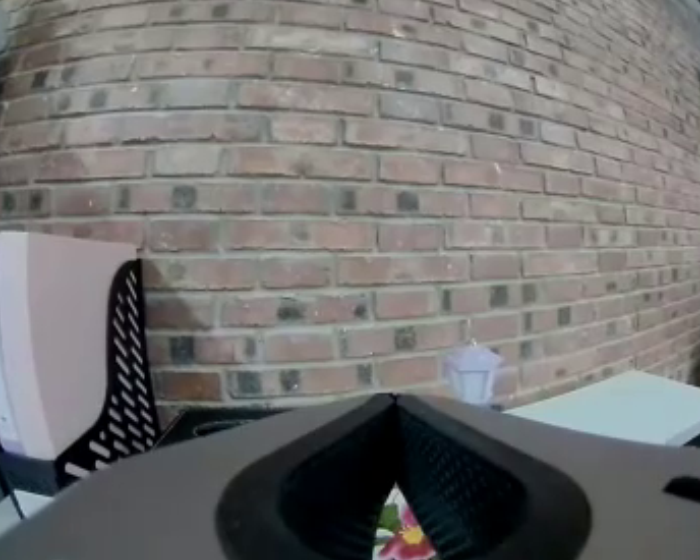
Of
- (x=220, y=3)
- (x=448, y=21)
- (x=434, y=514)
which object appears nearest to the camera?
(x=434, y=514)

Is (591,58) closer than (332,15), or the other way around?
(332,15)

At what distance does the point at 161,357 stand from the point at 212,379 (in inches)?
3.47

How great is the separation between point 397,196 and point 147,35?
1.794 ft

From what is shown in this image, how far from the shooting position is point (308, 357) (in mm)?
496

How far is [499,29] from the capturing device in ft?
1.65

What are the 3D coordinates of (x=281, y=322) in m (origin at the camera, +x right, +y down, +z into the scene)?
(-0.107, 0.067, 0.487)

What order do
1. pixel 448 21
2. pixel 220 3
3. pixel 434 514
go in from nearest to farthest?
pixel 434 514 → pixel 220 3 → pixel 448 21

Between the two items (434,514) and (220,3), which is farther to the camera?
(220,3)

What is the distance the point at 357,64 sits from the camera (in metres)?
0.47

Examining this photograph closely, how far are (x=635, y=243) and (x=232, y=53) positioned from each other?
3.377 feet

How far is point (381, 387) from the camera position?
517 millimetres

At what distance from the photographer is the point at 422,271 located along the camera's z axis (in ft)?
1.69

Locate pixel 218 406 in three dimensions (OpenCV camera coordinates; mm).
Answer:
(-214, 205, 481)

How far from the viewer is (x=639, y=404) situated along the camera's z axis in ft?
1.52

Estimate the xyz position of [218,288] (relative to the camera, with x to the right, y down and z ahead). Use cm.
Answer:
(-20.2, 1.5, 46.9)

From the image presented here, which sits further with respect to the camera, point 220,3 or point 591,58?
point 591,58

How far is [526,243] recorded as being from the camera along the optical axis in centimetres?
54.4

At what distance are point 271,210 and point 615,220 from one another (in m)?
0.79

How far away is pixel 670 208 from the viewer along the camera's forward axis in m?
0.63

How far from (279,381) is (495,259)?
436 millimetres

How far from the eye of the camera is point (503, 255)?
0.54 meters

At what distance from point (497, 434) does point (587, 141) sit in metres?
0.81
